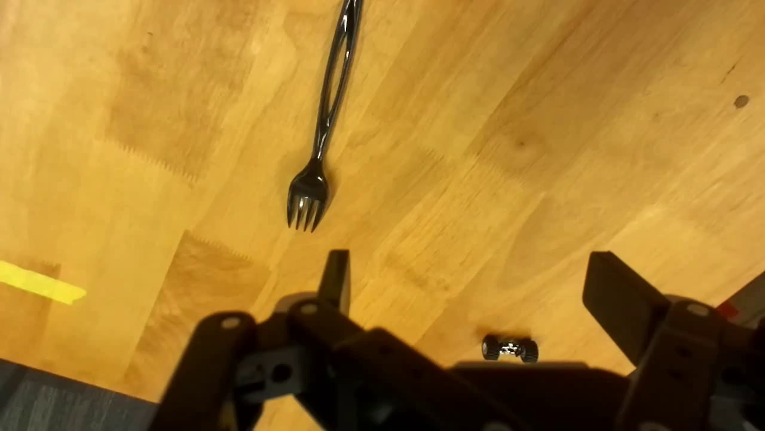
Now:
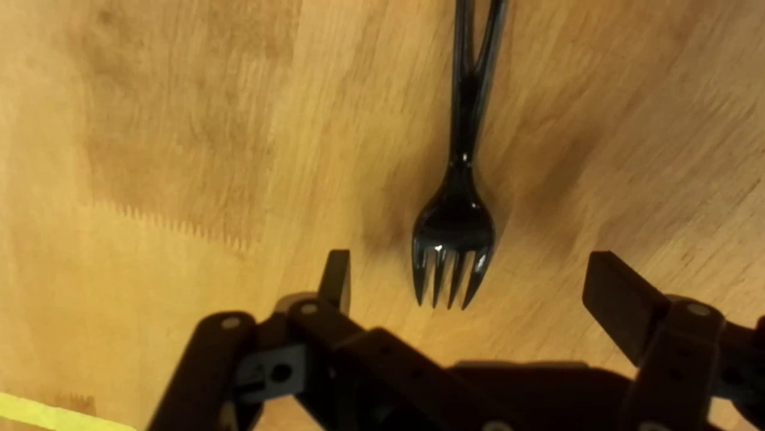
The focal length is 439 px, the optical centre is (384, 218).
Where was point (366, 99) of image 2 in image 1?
[276, 117]
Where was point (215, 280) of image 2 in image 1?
[171, 197]
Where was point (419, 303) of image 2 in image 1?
[289, 226]
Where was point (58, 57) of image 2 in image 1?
[110, 61]
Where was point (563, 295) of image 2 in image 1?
[364, 230]
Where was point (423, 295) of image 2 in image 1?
[291, 222]
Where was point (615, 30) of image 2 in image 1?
[389, 113]
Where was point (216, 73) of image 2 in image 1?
[199, 89]
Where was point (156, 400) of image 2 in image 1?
[108, 271]
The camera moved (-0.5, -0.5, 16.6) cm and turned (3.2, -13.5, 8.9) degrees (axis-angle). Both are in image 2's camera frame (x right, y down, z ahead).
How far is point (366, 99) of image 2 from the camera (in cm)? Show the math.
Match in image 1: (276, 117)
Lens distortion: small
With the camera's turn undone = (276, 117) rotated by (-3.2, 13.5, -8.9) degrees = (370, 155)
Shift in y = 155 - 99 = 56 px
Pixels from centre = 155 - 218 = -63 px
Depth = (focal length * move down - pixels from centre * move ahead) / shift = (439 * (-0.5) - (-63) * 16.6) / 56 = (-219.5 - (-1045.8)) / 56 = 826.3 / 56 = 14.8 cm
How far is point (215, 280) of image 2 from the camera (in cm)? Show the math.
Match in image 1: (171, 197)
Lens distortion: small
With the camera's turn undone = (171, 197) rotated by (-3.2, 13.5, -8.9) degrees = (288, 245)
Shift in x = 288 - 215 = 73 px
Pixels from centre = 288 - 384 = -96 px
Depth = (focal length * move right - pixels from centre * move ahead) / shift = (439 * (-0.5) - (-96) * 16.6) / 73 = (-219.5 - (-1593.6)) / 73 = 1374.1 / 73 = 18.8 cm
